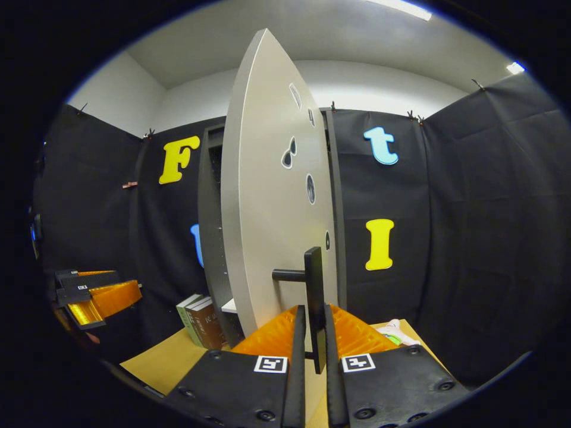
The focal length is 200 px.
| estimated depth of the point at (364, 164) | 35.6 in |
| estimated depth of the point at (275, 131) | 6.7 in |
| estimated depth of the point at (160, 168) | 30.0 in |
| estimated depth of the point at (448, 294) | 26.1 in |
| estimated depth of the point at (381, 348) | 2.4 in |
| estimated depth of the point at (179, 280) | 28.2 in |
